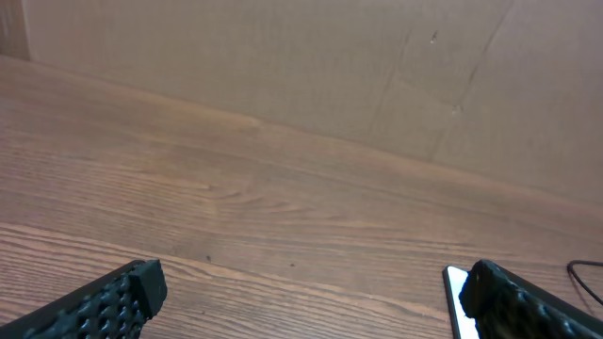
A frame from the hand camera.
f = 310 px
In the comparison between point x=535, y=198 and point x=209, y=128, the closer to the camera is point x=209, y=128.
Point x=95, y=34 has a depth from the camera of 544 mm.
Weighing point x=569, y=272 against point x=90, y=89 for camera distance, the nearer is point x=569, y=272.
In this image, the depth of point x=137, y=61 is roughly 564 mm.
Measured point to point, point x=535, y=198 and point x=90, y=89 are 877 mm apart.
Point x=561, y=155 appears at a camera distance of 629 mm.
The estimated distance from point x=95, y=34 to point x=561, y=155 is 938 mm.
